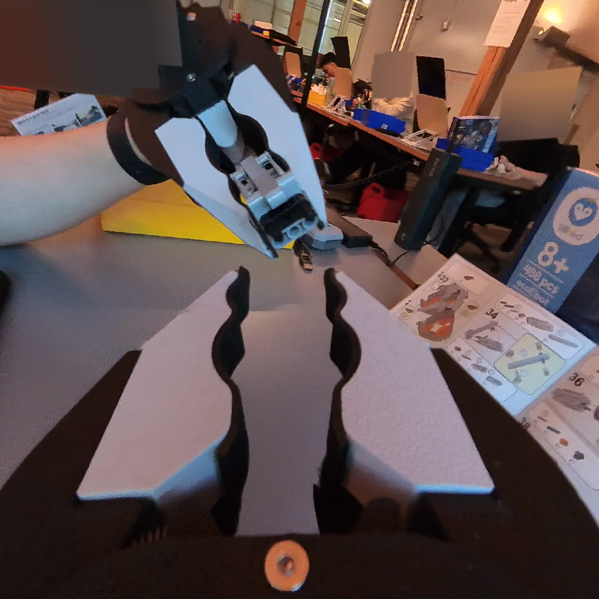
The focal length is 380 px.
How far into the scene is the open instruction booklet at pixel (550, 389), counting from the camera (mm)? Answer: Its depth is about 306mm.
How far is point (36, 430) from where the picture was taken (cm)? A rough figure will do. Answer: 24cm, roughly.
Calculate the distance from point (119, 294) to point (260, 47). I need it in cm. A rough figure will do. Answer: ~27cm
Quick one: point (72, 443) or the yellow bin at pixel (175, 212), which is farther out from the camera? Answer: the yellow bin at pixel (175, 212)
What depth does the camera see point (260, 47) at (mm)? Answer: About 218mm.
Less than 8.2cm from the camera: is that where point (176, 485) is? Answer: yes
